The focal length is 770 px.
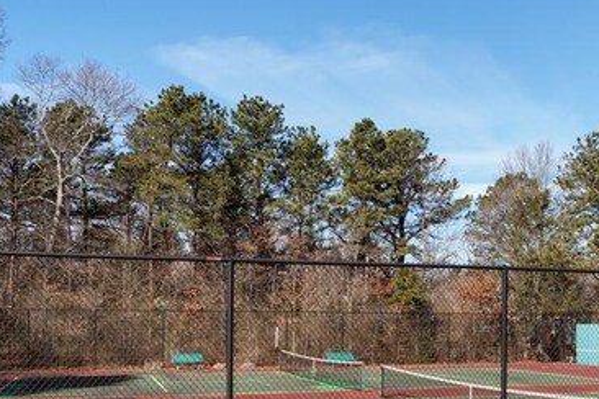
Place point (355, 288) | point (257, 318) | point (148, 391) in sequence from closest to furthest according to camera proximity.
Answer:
point (148, 391)
point (257, 318)
point (355, 288)

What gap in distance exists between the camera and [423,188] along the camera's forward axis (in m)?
41.7

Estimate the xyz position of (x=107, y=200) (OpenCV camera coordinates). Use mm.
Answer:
(-10348, 105, 43455)

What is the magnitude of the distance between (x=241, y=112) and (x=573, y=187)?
18.3 m

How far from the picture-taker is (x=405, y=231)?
41.3 m

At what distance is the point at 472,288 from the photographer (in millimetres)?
35675

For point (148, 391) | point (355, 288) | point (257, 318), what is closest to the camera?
point (148, 391)

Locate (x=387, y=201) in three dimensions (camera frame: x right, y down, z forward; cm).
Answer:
(462, 12, 4046)

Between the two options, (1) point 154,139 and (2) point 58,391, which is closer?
(2) point 58,391

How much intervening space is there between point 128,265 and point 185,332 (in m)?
5.14

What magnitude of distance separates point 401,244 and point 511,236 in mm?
5747

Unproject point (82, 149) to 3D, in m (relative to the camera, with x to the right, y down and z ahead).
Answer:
(-11.02, -2.49, 41.39)

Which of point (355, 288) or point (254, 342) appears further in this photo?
point (355, 288)

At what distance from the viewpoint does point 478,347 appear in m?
30.6

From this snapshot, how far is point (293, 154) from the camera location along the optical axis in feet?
136

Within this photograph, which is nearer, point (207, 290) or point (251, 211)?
point (207, 290)

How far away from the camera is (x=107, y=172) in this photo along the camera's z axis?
143 feet

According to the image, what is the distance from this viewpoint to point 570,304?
34.1 meters

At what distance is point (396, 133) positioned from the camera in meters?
41.2

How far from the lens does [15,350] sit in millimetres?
24395

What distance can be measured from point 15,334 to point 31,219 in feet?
62.5

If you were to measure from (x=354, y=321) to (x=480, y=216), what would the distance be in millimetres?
15266

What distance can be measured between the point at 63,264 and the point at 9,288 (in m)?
3.82
